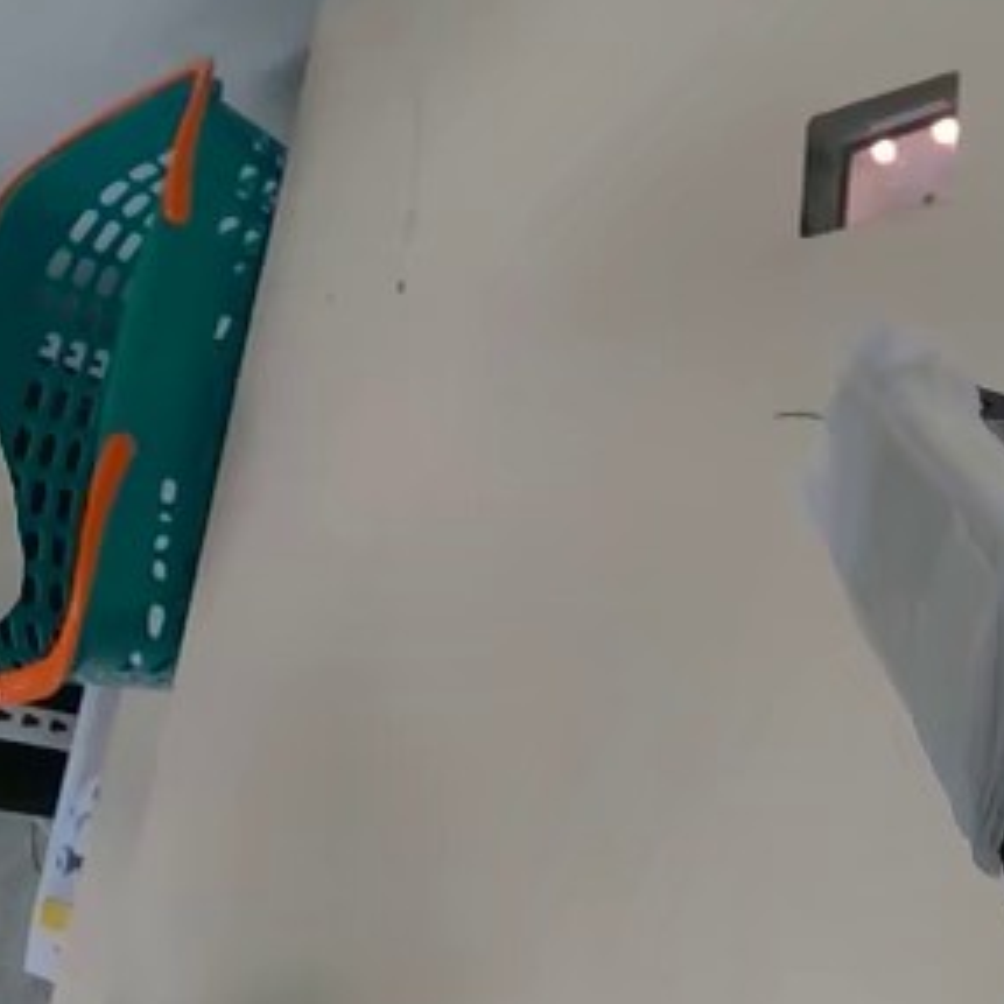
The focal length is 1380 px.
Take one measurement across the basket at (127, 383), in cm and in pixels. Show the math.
True size ~ 37.7 cm
Edge pixels: (19, 701), (152, 89)
Apparent size = sqrt((152 - 19)**2 + (701 - 89)**2) = 626 px
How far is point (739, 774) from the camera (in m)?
0.45
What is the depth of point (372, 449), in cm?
64.7
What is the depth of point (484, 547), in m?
0.57
